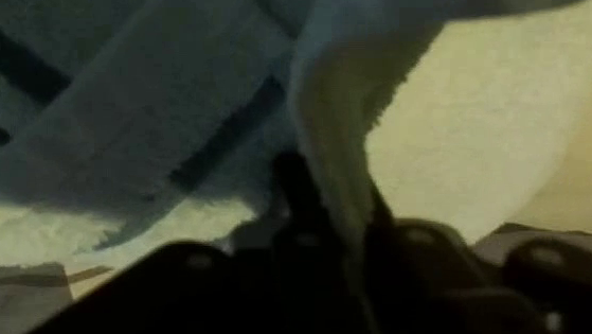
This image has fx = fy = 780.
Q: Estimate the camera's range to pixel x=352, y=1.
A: The camera is 135 mm from pixel x=352, y=1.
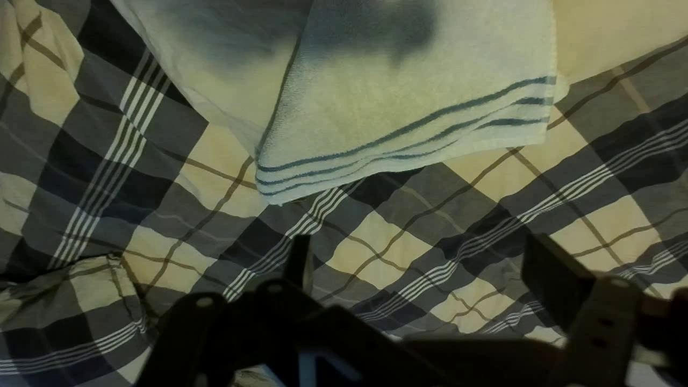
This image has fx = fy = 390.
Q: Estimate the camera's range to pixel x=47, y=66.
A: The camera is 476 mm from pixel x=47, y=66.
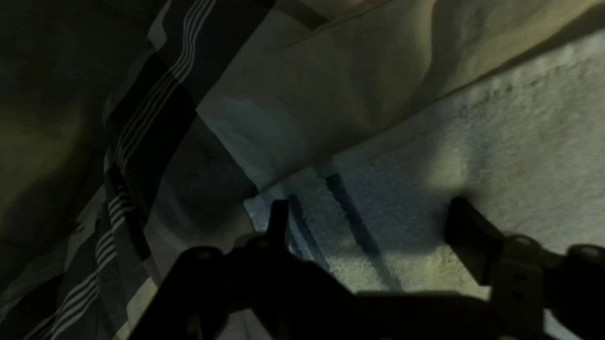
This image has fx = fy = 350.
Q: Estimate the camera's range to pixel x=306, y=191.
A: The camera is 165 mm from pixel x=306, y=191.
